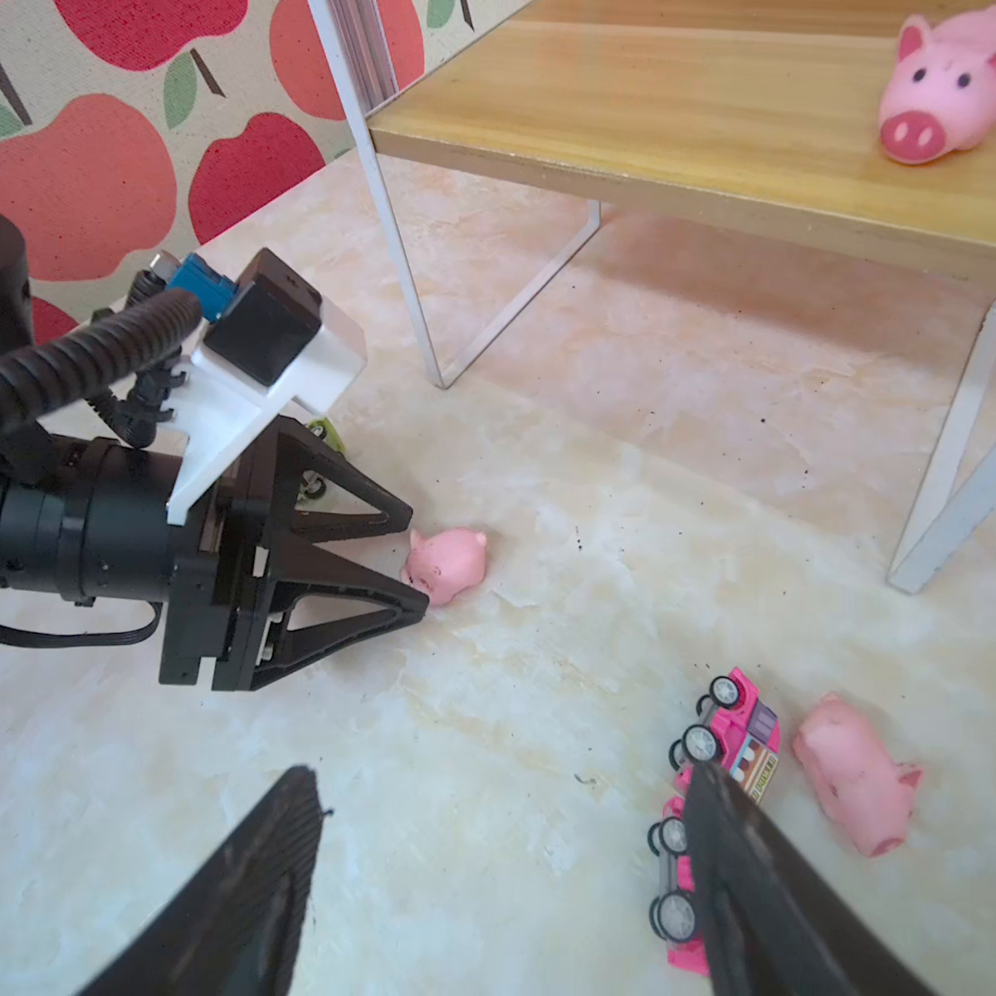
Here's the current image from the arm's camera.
Input: How far must the end effector move forward until its tips are level with the pink pig located at (960, 60)?
Output: Still 12.7 centimeters.
Input: hmm, the pink pig located at (960, 60)... left of my hand or right?
Output: Should be right.
